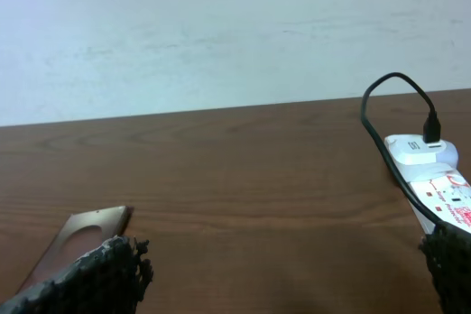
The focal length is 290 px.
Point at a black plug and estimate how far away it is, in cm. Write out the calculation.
Pixel: (432, 127)
Edge pixels: (432, 112), (432, 142)
Apparent size = 142 - 112 = 30 px
True size ≈ 3.3 cm
Depth = focal length × true size / apparent size = 290 × 3.3 / 30 = 31.9 cm
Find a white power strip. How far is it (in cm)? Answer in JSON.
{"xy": [426, 161], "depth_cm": 30.9}
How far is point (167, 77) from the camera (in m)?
0.596
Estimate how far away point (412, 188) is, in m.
0.316
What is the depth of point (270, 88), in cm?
60.2
